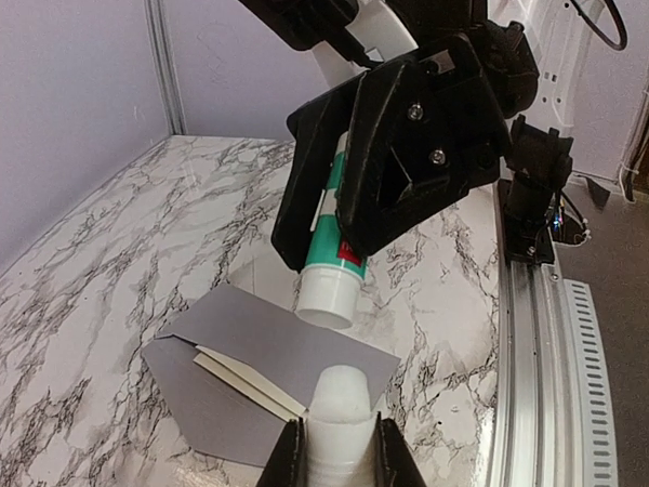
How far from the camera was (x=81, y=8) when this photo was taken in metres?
0.50

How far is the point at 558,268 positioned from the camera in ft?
1.30

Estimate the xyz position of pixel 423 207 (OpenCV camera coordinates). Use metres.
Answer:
(0.038, -0.014, 0.135)

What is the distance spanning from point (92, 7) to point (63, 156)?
30.5 cm

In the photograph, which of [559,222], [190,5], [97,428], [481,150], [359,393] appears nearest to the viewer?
[359,393]

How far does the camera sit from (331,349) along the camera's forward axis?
0.34m

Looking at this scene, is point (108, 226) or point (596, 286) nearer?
point (596, 286)

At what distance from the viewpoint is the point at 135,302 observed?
0.39m

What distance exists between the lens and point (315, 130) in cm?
14.1

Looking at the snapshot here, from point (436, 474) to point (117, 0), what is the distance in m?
0.93

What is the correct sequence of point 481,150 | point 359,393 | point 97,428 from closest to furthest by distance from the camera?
point 359,393 → point 481,150 → point 97,428

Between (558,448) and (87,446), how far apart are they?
16.50 inches

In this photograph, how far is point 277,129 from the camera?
2.541ft

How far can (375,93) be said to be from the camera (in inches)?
5.02

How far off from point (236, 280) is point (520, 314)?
321 mm

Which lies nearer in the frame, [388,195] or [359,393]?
[359,393]

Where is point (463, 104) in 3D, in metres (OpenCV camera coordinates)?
(0.060, -0.061, 0.144)

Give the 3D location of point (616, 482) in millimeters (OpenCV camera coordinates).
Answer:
(249, 205, 196)

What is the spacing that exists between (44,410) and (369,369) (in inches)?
13.33

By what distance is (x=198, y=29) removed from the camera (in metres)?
0.68

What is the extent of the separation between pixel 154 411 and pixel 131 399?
0.03m

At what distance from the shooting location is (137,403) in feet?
0.96

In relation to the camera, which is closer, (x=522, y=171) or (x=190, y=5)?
(x=522, y=171)
